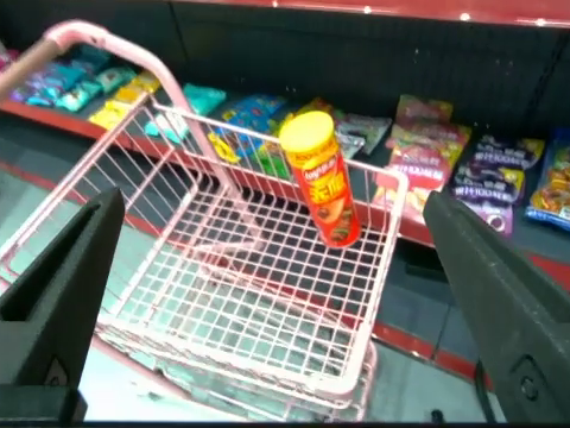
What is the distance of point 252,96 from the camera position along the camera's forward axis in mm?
1007

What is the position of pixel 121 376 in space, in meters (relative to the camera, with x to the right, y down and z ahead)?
(-0.557, 0.558, 1.280)

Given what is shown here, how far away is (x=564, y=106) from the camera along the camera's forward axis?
2.477 ft

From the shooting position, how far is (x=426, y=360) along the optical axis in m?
0.989

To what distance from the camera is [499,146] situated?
79.7cm

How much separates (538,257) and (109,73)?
126.3cm

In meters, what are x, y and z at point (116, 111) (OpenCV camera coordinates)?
(-0.494, -0.305, 1.115)

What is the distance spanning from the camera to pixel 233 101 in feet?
3.368

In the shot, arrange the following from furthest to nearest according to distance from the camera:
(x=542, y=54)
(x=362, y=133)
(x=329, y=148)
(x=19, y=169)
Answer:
(x=19, y=169) → (x=362, y=133) → (x=542, y=54) → (x=329, y=148)

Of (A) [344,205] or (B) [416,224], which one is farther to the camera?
(B) [416,224]

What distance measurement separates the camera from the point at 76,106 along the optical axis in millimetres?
1180

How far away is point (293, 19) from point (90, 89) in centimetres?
73.2

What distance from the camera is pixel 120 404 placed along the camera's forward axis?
4.065ft

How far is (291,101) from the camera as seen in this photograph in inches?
39.51

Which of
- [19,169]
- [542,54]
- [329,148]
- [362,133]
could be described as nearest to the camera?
[329,148]

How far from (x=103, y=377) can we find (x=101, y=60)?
1114 mm

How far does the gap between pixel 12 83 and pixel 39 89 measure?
83.8 centimetres

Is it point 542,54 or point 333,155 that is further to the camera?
point 542,54

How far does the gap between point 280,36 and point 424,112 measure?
370mm

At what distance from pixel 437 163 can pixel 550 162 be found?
190mm

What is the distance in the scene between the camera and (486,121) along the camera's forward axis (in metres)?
0.845

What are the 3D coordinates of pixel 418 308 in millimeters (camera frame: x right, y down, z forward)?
(347, 245, 1037)
